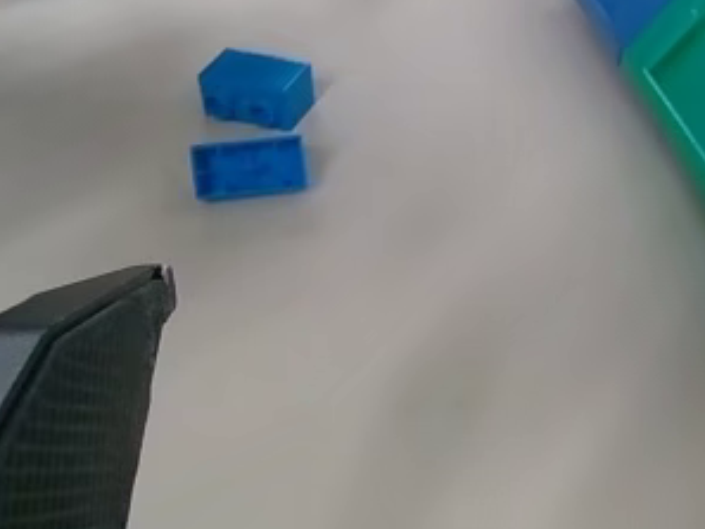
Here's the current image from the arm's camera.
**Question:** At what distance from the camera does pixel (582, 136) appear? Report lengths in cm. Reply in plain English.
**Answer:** Pixel (582, 136) is at a depth of 28.9 centimetres.

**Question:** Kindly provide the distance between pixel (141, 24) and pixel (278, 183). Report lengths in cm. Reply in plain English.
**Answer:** A string stretched from pixel (141, 24) to pixel (278, 183) would measure 12.2 centimetres.

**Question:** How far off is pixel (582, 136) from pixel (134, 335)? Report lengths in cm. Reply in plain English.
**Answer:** Measured in 3D, the distance from pixel (134, 335) to pixel (582, 136) is 22.3 centimetres.

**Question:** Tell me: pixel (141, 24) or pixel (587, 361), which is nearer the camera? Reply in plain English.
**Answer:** In the comparison between pixel (141, 24) and pixel (587, 361), the closer to the camera is pixel (587, 361).

